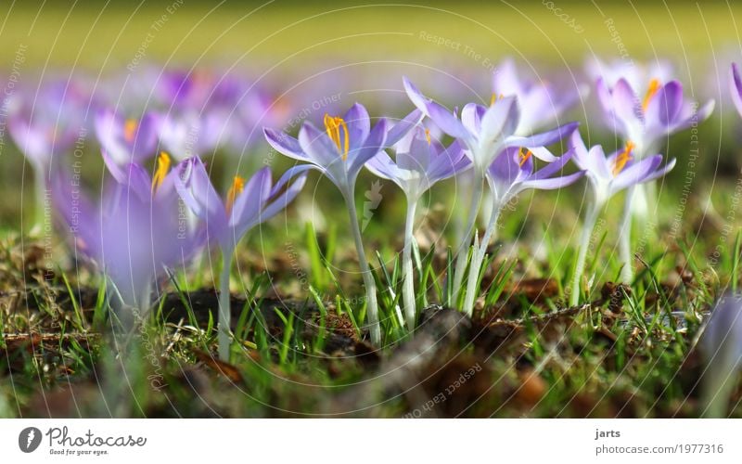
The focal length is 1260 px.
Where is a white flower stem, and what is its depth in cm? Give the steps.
Pixel: (364, 272)
Edges: (350, 192), (377, 344)
Size in pixels = √((377 − 350)² + (344 − 192)²) = 154 px
Actual size ≈ 6.7 cm
Distance from the camera = focal length × actual size ÷ size in pixels = 1260 × 6.7 ÷ 154 = 54.8 cm
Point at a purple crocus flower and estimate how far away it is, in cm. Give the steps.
Pixel: (345, 168)
Edges: (336, 116), (378, 342)
Size in pixels = √((378 − 336)² + (342 − 116)²) = 230 px
Actual size ≈ 9.7 cm
Distance from the camera = focal length × actual size ÷ size in pixels = 1260 × 9.7 ÷ 230 = 53.1 cm
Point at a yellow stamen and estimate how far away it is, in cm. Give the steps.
Pixel: (338, 134)
Edges: (326, 113), (347, 158)
Size in pixels = √((347 − 326)² + (158 − 113)²) = 50 px
Actual size ≈ 2.1 cm
Distance from the camera = focal length × actual size ÷ size in pixels = 1260 × 2.1 ÷ 50 = 52.9 cm
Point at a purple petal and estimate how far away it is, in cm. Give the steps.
Pixel: (543, 136)
Edges: (505, 146), (579, 124)
Size in pixels = √((579 − 505)² + (146 − 124)²) = 77 px
Actual size ≈ 3.3 cm
Distance from the camera = focal length × actual size ÷ size in pixels = 1260 × 3.3 ÷ 77 = 54.0 cm
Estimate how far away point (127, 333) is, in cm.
56.8
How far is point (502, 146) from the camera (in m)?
0.537
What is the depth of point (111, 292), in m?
0.584
